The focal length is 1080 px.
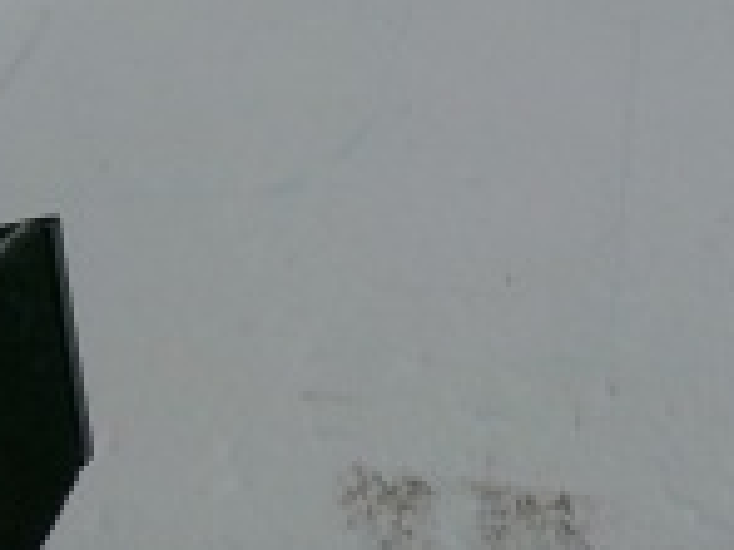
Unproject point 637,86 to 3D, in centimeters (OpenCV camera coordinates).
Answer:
(7.5, -5.2, 28.9)

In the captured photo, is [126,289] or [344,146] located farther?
[344,146]

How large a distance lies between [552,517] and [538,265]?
0.217 feet

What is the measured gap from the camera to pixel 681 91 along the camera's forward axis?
0.927 feet

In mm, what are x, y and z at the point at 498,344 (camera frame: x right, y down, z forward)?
(30, 15, 238)

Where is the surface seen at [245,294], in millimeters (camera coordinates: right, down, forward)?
(-28, 4, 265)

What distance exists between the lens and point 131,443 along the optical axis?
0.242 m

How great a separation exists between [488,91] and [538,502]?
0.131 m

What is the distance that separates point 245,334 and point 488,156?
0.259 ft

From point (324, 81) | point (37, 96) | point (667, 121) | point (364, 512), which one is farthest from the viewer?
point (37, 96)

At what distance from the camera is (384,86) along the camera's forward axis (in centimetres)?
31.2

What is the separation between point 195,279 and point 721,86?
14.7cm

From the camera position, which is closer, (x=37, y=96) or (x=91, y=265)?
(x=91, y=265)

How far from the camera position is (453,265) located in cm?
25.7

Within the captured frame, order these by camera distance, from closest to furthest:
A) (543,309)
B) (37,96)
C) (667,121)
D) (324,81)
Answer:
(543,309) < (667,121) < (324,81) < (37,96)

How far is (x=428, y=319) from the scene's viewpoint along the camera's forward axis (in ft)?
0.812

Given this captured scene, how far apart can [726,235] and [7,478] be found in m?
0.197

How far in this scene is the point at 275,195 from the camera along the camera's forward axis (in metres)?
0.289

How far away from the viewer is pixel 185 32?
1.162ft

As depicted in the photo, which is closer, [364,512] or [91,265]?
[364,512]

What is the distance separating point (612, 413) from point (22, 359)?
15.5 cm

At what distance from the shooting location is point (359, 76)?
0.317m

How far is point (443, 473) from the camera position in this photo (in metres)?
0.219
